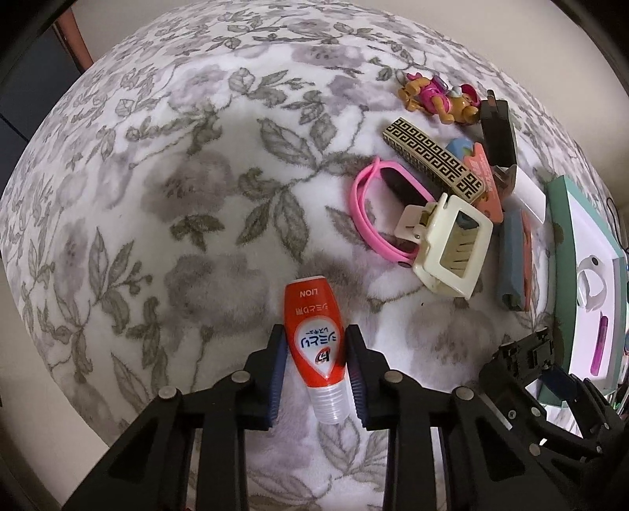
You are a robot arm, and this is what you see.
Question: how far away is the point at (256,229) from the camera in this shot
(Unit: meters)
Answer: 0.133 m

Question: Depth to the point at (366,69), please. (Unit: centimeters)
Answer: 16.8 cm

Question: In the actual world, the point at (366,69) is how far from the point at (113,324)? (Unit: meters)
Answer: 0.298 m

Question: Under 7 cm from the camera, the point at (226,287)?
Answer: no

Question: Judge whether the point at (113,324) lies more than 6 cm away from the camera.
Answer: yes

